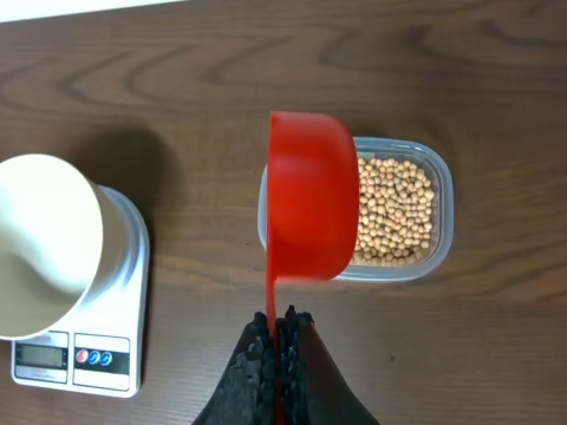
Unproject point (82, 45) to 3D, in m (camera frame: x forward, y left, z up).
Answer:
(0.486, 0.263, 0.218)

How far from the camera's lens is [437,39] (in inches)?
16.30

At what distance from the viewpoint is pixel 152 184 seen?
0.437 meters

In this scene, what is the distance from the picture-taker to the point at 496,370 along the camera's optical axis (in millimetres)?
353

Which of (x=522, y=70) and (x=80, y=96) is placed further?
(x=80, y=96)

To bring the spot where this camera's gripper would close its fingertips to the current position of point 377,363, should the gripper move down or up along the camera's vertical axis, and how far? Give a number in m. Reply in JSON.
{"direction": "down", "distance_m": 0.109}

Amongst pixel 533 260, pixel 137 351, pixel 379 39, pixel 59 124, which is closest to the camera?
pixel 533 260

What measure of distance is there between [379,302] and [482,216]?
0.129 m

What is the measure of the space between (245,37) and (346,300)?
12.64 inches

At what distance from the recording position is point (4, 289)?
37.3 cm

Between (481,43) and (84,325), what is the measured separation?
51.5cm

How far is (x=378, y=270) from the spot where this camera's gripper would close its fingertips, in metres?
0.236

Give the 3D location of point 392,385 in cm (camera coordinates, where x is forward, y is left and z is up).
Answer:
(36.4, -10.2, -16.3)

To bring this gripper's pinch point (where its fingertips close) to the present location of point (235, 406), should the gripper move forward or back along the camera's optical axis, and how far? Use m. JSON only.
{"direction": "back", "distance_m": 0.033}

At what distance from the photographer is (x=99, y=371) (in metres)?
0.393

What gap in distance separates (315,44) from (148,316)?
357 mm

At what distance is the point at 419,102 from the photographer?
40.4cm

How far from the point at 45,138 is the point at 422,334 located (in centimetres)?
49.2

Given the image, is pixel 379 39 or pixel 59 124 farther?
pixel 59 124

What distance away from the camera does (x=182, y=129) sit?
1.453ft

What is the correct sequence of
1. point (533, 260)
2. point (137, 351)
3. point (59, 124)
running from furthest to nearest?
point (59, 124), point (137, 351), point (533, 260)

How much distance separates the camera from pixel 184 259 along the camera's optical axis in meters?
0.416

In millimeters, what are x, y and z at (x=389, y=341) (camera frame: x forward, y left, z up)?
(371, -101, -124)

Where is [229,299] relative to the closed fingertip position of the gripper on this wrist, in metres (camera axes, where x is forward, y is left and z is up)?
(0.307, 0.053, -0.057)

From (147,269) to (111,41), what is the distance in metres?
0.299

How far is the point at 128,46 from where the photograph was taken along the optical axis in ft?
1.555

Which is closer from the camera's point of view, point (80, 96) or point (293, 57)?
point (293, 57)
